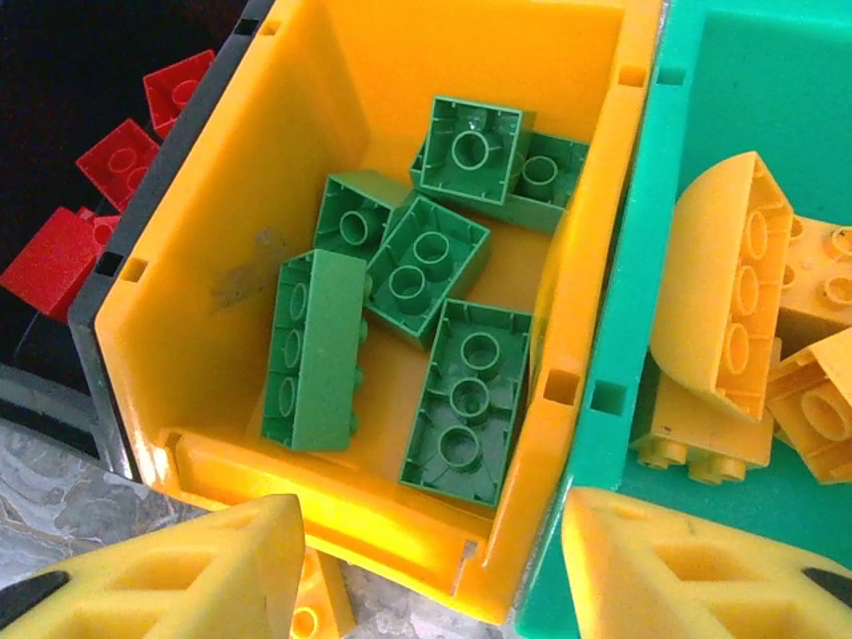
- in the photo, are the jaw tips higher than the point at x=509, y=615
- Yes
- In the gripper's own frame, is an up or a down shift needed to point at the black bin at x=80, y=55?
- Up
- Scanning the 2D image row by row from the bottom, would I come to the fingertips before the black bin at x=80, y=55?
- Yes
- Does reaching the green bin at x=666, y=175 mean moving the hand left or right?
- Right
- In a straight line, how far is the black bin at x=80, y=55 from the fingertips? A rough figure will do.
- 0.25 meters
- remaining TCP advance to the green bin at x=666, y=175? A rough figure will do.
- 0.06 meters
